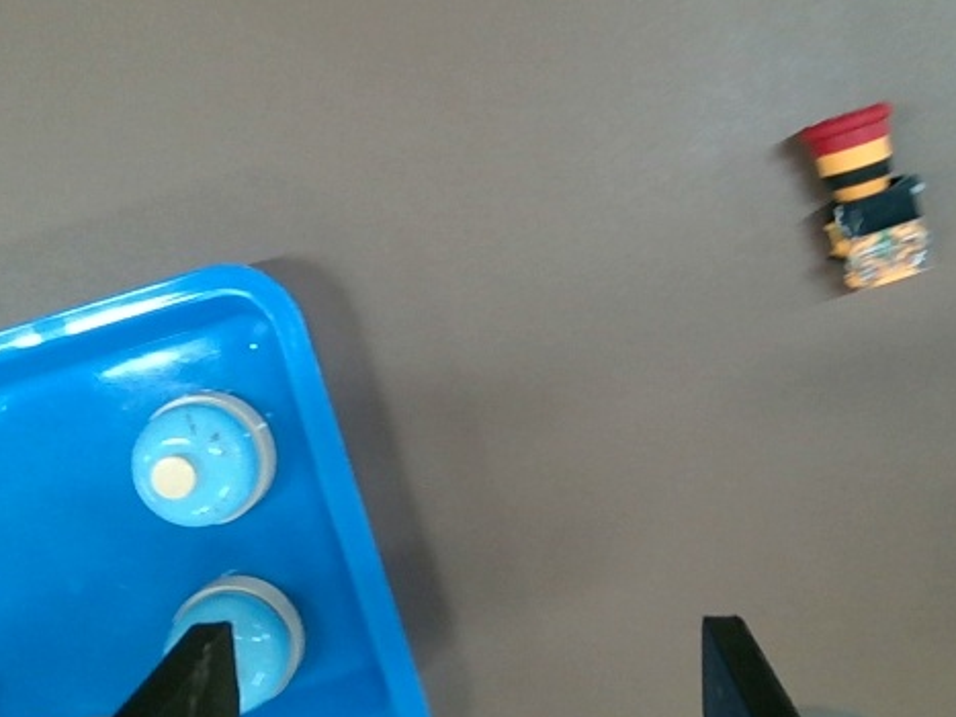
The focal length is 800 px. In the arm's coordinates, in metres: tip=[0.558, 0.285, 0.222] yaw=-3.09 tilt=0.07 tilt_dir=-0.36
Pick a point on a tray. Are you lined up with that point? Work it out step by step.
Tray: pixel (31, 558)
Spot straight below the gripper: (525, 426)
Gap right in the image ≈ -0.257 m
Gap up in the image ≈ -0.066 m
Image right, in the arm's axes = (cos(yaw), sin(yaw)) = (cos(-3.09), sin(-3.09)) = (-0.999, -0.052)
Image up, in the arm's axes = (-sin(yaw), cos(yaw)) = (0.052, -0.999)
Move = gap right × image right + gap up × image up = -0.257 × (-0.999, -0.052) + (-0.066) × (0.052, -0.999) = (0.253, 0.079) m
Target = tip + move = (0.558, 0.285) + (0.253, 0.079) = (0.811, 0.364) m
Distance to move = √(0.253² + 0.079²) = 0.265 m
Lined up (within 0.02 m)? 0.265 ≥ 0.02, so no
